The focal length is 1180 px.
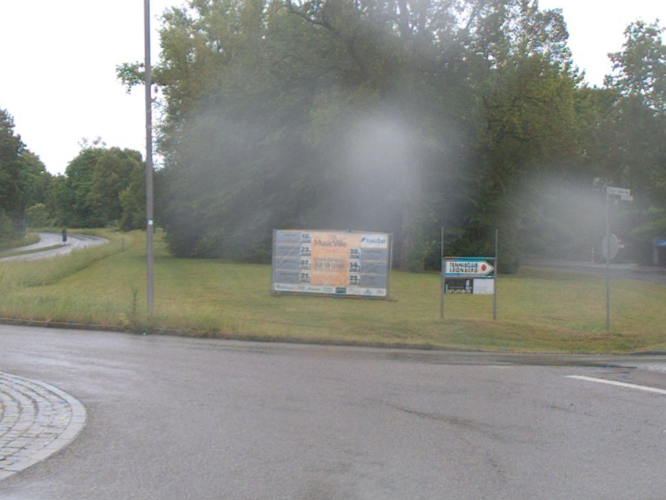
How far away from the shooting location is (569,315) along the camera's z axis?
30.6 m

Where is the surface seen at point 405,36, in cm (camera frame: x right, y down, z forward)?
(353, -998, 5832)

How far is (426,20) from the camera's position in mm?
62487

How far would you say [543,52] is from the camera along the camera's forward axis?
5545cm

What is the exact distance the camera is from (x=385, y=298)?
1358 inches

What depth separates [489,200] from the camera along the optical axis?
60.9 meters

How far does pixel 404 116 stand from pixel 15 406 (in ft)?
147

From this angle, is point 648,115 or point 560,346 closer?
point 560,346

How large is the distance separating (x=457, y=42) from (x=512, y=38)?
11.7 ft

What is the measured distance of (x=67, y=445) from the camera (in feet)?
31.1

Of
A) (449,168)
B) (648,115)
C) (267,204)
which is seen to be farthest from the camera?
(648,115)

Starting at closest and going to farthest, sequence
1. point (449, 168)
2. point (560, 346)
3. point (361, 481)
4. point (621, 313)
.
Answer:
point (361, 481), point (560, 346), point (621, 313), point (449, 168)

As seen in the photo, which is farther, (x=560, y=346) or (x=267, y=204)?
(x=267, y=204)

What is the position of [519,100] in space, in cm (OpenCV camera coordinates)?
(881, -676, 5663)

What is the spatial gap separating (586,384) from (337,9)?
141 feet

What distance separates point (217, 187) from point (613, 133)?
27.6m

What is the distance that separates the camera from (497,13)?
187 feet

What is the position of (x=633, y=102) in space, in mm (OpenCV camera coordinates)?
(19226, -9001, 77107)

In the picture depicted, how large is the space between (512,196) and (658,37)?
22490mm

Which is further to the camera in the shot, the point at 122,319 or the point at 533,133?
the point at 533,133

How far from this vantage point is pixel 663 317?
1298 inches

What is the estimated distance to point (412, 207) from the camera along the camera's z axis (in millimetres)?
57958

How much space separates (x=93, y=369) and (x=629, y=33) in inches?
2691
